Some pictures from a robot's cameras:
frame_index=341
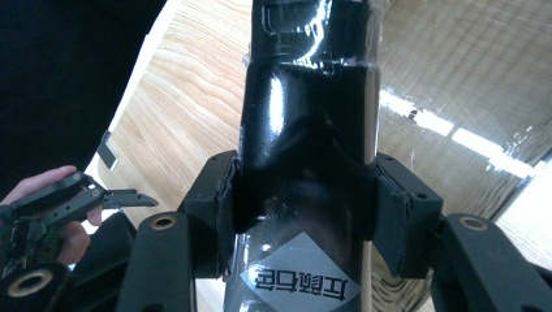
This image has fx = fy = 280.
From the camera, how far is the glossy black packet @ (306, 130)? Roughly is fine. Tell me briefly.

3 in from the camera.

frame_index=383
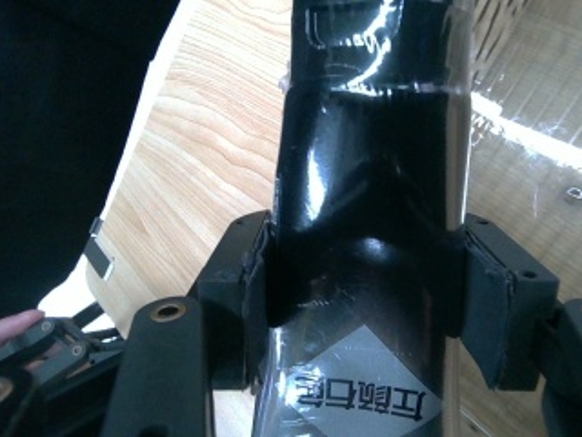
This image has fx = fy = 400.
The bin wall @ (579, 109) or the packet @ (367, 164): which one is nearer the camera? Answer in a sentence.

The packet is in front.

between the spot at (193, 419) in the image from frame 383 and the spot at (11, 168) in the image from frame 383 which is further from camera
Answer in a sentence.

The spot at (11, 168) in the image from frame 383 is farther.

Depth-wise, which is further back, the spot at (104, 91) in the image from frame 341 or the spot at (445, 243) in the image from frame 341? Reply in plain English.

The spot at (104, 91) in the image from frame 341, by depth.

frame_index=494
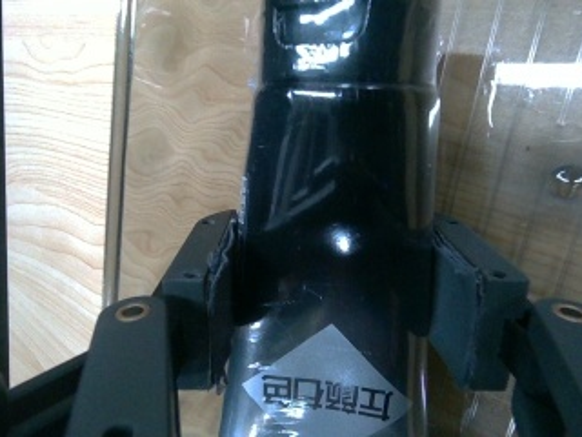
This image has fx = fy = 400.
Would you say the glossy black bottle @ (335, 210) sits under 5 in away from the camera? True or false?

True.

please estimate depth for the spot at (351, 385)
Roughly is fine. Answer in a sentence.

That's 3 in.

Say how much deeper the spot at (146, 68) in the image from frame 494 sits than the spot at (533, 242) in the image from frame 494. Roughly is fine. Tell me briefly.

About 3 in.

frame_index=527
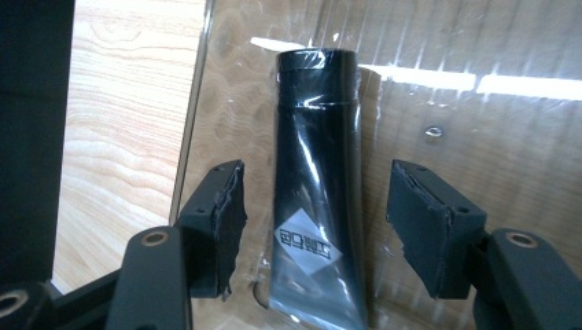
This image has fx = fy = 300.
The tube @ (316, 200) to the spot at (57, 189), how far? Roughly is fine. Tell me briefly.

Straight line: 46 in.

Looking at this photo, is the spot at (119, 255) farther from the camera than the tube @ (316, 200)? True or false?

True.

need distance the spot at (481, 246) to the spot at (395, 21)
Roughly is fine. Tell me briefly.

About 4 in.

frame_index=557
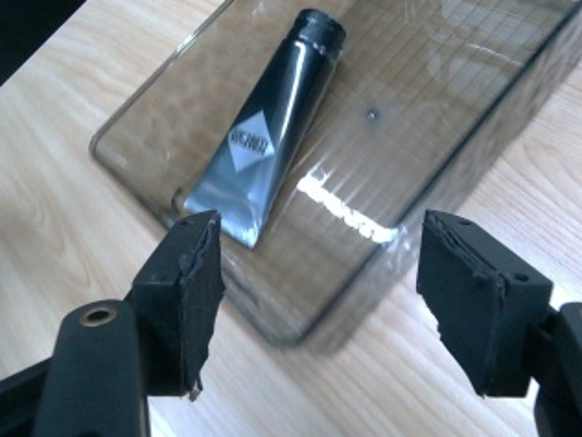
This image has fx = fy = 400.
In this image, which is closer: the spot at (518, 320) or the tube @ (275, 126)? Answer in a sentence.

The spot at (518, 320) is closer to the camera.

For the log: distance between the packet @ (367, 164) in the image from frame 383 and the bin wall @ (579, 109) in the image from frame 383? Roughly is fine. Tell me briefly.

Approximately 7 in.

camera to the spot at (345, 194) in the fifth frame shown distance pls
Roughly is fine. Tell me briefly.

Approximately 9 in.

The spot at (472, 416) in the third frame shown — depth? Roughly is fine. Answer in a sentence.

That's 5 in.

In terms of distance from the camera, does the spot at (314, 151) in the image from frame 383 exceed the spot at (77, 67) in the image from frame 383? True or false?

False.

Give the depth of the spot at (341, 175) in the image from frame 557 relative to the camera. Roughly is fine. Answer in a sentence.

It's roughly 10 in from the lens.

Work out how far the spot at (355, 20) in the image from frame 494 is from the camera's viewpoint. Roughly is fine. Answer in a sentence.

The spot at (355, 20) in the image from frame 494 sits about 3 in away.

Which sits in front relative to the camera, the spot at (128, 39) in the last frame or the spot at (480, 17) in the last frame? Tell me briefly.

The spot at (480, 17) in the last frame, I think.

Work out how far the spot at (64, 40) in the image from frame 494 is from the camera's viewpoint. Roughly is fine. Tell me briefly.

9 in from the camera.

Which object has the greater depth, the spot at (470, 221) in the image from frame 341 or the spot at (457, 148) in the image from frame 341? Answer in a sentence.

The spot at (457, 148) in the image from frame 341 is farther.

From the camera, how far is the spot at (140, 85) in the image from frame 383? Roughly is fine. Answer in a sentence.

It's roughly 46 in from the lens.

